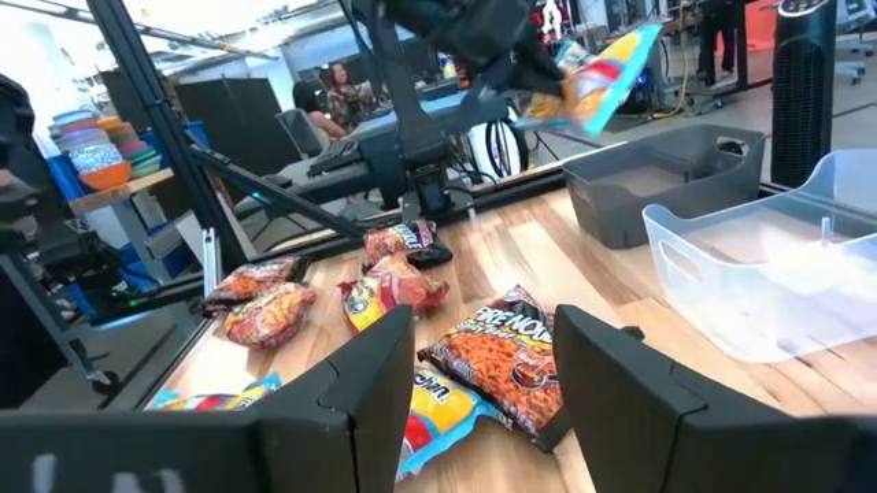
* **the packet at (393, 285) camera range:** 19.1 inches.
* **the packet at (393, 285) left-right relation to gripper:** Left.
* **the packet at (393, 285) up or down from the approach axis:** Down.
